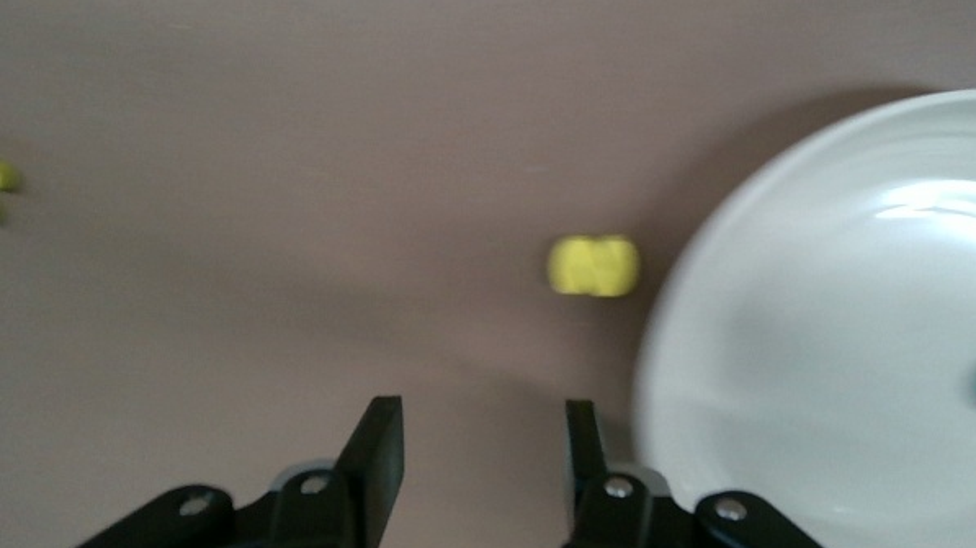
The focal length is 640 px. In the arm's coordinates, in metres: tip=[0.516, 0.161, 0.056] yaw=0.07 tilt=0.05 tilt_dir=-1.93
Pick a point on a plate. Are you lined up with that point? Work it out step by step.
Plate: pixel (837, 313)
Going straight down, the gripper lands at: (499, 343)
Error right in the image ≈ 0.116 m
Error up in the image ≈ 0.013 m
Image right, in the arm's axes = (cos(yaw), sin(yaw)) = (cos(0.07), sin(0.07)) = (0.998, 0.070)
Image up, in the arm's axes = (-sin(yaw), cos(yaw)) = (-0.070, 0.998)
Move = error right * image right + error up * image up = 0.116 * (0.998, 0.070) + 0.013 * (-0.070, 0.998) = (0.115, 0.021) m
Goal = tip + move = (0.516, 0.161) + (0.115, 0.021) = (0.631, 0.182) m
Length of the move = sqrt(0.115^2 + 0.021^2) = 0.117 m
Lined up (within 0.02 m)? 0.117 >= 0.02, so no
